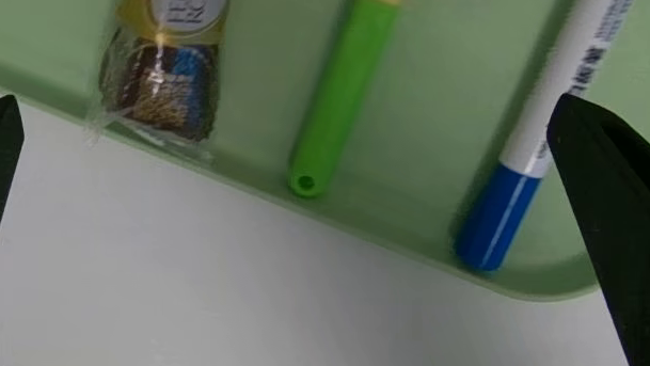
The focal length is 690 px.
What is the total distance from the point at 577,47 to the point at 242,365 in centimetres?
18.4

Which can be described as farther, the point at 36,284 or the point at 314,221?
the point at 36,284

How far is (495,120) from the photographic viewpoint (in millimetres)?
255

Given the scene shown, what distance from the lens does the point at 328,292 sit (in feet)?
0.942

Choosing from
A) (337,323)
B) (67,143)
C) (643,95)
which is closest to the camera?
(643,95)

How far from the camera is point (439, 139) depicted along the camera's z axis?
259mm

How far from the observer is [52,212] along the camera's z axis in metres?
0.283

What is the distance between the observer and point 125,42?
0.727ft

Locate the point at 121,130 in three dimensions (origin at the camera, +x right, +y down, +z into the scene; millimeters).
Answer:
(-79, -20, 261)

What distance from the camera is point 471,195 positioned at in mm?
266

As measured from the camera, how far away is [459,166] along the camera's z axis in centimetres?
26.2

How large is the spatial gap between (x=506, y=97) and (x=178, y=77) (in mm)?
114

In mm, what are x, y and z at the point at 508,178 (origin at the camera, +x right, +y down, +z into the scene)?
(61, -2, 249)

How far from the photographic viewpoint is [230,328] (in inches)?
11.69

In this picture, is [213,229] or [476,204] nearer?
[476,204]

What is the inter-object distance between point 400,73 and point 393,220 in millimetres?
57

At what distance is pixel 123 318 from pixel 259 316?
2.43 inches

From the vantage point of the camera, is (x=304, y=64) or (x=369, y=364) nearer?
(x=304, y=64)

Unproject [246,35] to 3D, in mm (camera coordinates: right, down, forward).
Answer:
(-29, -54, 249)

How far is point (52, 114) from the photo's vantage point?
253 mm

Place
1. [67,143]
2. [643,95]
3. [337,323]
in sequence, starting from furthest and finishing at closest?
[337,323] → [67,143] → [643,95]

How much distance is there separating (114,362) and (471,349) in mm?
154

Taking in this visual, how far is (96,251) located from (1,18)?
0.342 ft
